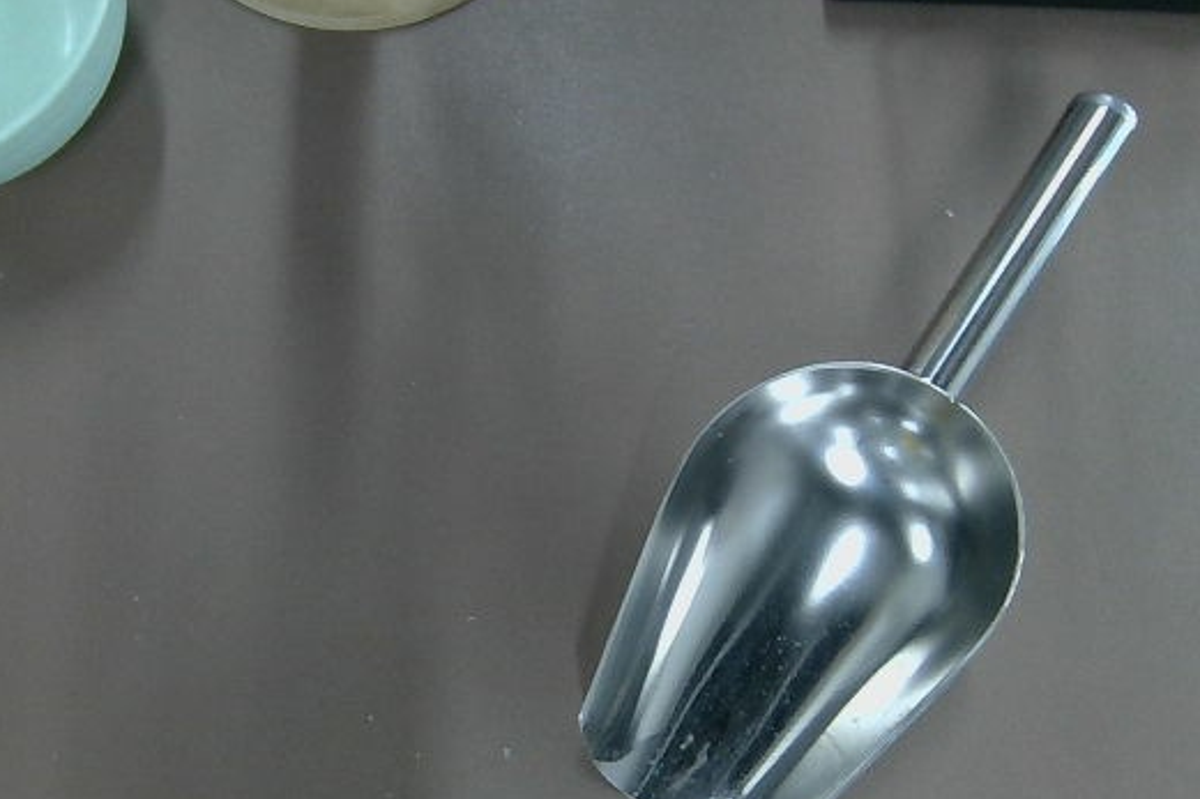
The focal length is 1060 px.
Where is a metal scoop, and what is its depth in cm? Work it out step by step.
Location: (804, 611)
Edges: (766, 380), (1023, 542)
Apparent size = √((1023 - 766)² + (542 - 380)²) = 304 px
True size ≈ 8.2 cm
Distance from the camera = focal length · true size / apparent size = 1060 · 8.2 / 304 = 28.6 cm
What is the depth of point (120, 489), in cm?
33.9
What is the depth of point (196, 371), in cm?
34.3
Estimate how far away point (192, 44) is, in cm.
35.6
